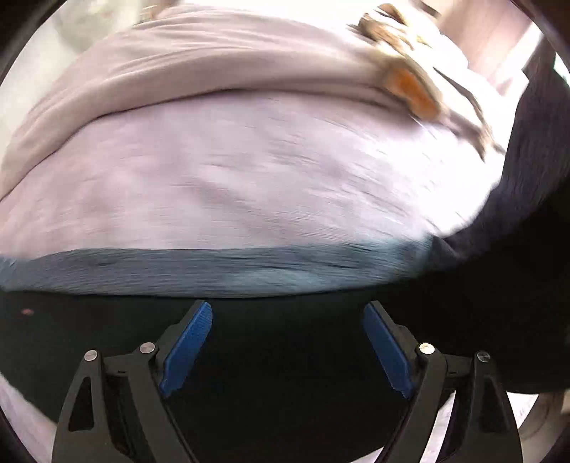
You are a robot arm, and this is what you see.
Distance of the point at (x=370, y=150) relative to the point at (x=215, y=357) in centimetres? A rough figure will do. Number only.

24

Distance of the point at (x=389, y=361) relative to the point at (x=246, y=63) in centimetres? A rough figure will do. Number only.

30

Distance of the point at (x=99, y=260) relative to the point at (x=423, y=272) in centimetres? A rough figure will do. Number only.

29

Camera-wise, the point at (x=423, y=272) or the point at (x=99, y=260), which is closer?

point at (x=99, y=260)

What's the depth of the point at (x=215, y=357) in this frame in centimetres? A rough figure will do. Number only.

13

